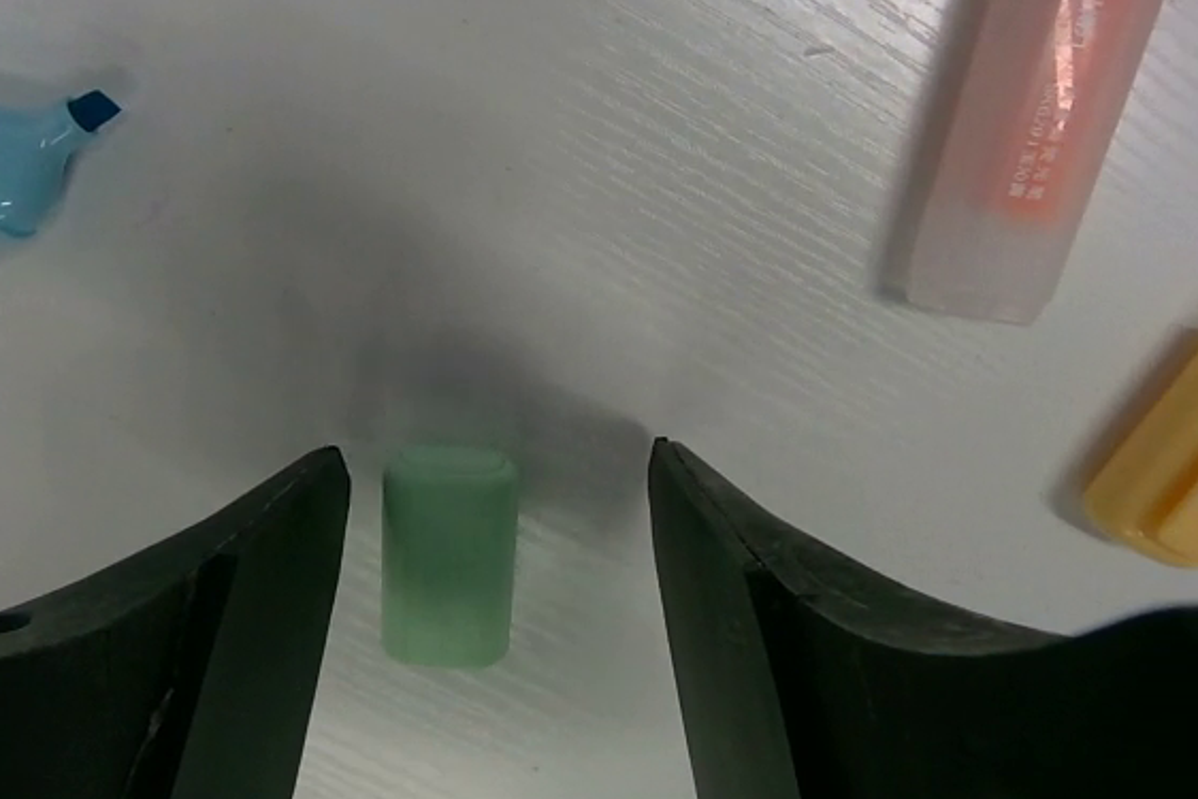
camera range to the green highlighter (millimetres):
144
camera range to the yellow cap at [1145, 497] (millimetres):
143
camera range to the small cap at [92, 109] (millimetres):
128
